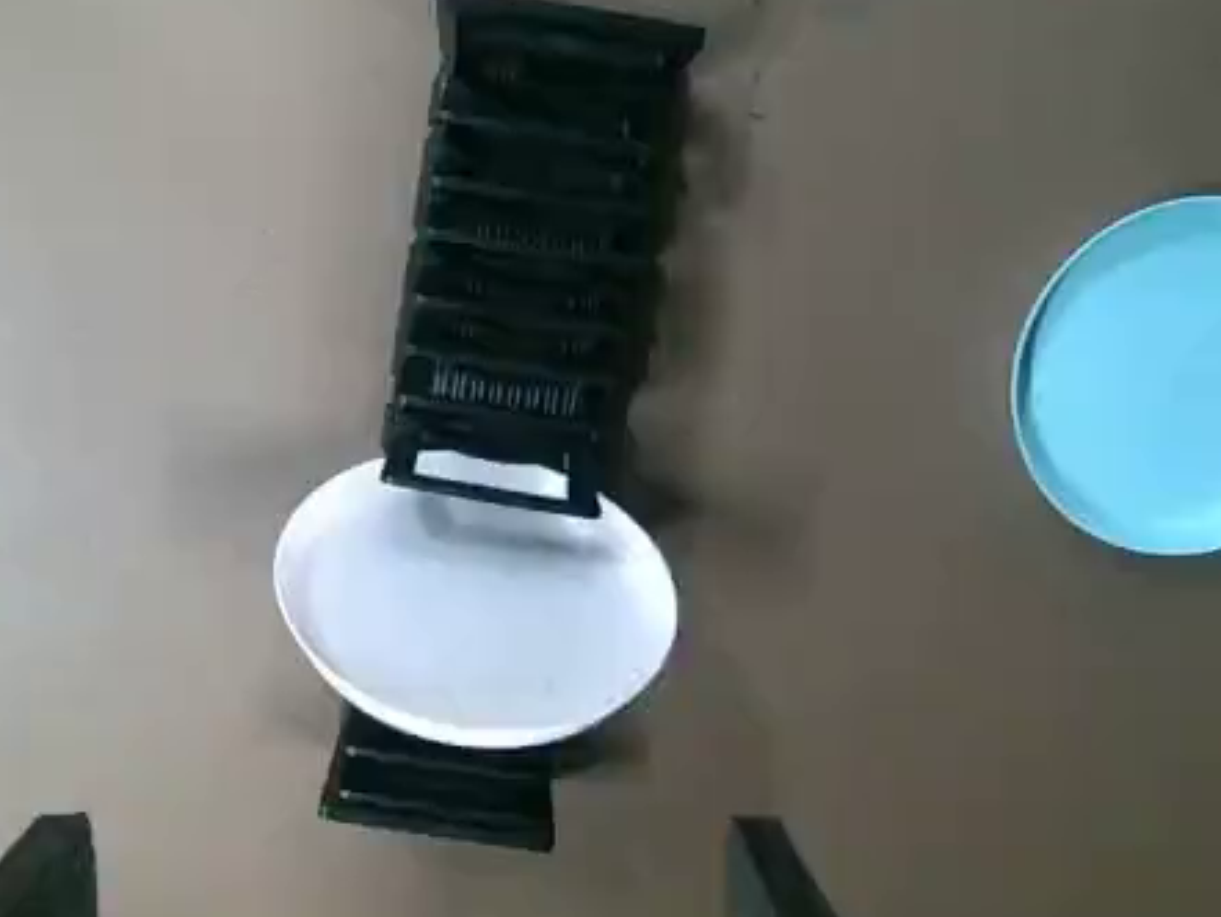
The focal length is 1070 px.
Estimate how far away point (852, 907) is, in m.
0.617
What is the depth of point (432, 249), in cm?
52.2
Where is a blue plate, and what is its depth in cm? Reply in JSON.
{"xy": [1186, 349], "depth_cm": 55.4}
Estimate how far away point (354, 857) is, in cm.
61.8
